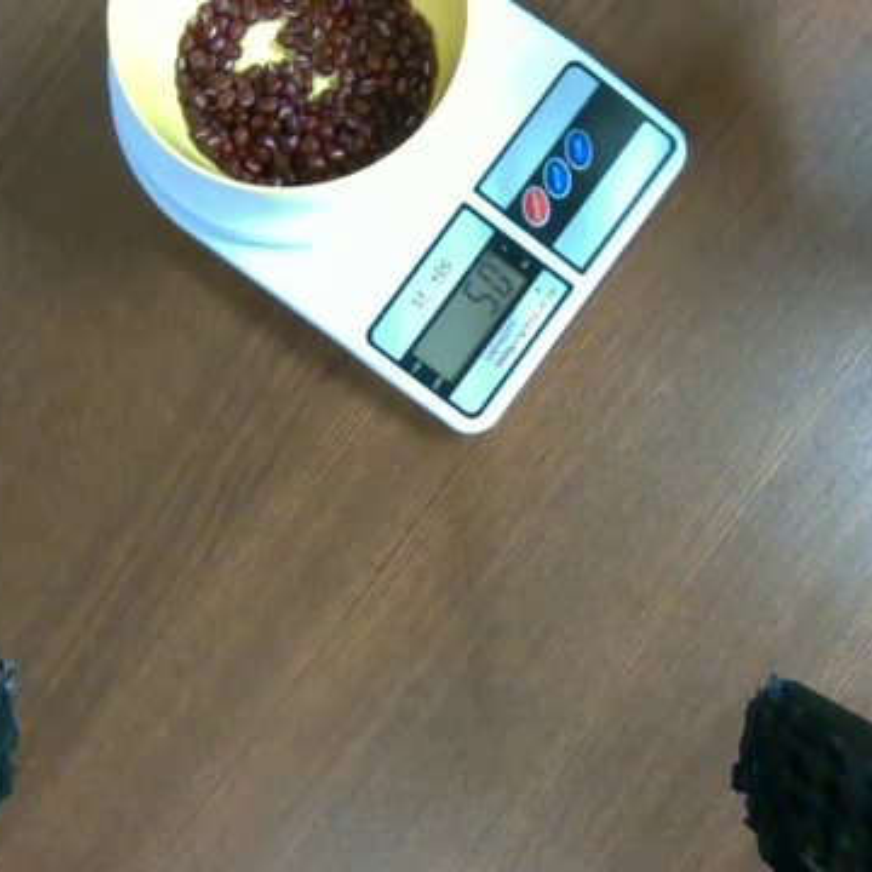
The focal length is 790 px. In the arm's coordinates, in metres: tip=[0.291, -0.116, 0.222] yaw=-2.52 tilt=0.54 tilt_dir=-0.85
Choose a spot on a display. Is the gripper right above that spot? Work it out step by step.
Display: pixel (483, 299)
Where the gripper would land: (421, 563)
Error right in the image ≈ 0.024 m
Error up in the image ≈ 0.105 m
Image right, in the arm's axes = (cos(yaw), sin(yaw)) = (cos(-2.52), sin(-2.52)) = (-0.813, -0.582)
Image up, in the arm's axes = (-sin(yaw), cos(yaw)) = (0.582, -0.813)
Move = error right · image right + error up · image up = 0.024 · (-0.813, -0.582) + 0.105 · (0.582, -0.813) = (0.042, -0.099) m
Target = tip + move = (0.291, -0.116) + (0.042, -0.099) = (0.333, -0.215) m
Distance to move = √(0.042² + (-0.099)²) = 0.108 m
Lined up (within 0.02 m)? 0.108 ≥ 0.02, so no
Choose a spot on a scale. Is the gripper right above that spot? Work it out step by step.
Scale: pixel (446, 267)
Where the gripper would land: (421, 563)
Error right in the image ≈ 0.009 m
Error up in the image ≈ 0.118 m
Image right, in the arm's axes = (cos(yaw), sin(yaw)) = (cos(-2.52), sin(-2.52)) = (-0.813, -0.582)
Image up, in the arm's axes = (-sin(yaw), cos(yaw)) = (0.582, -0.813)
Move = error right · image right + error up · image up = 0.009 · (-0.813, -0.582) + 0.118 · (0.582, -0.813) = (0.061, -0.101) m
Target = tip + move = (0.291, -0.116) + (0.061, -0.101) = (0.352, -0.217) m
Distance to move = √(0.061² + (-0.101)²) = 0.118 m
Lined up (within 0.02 m)? 0.118 ≥ 0.02, so no
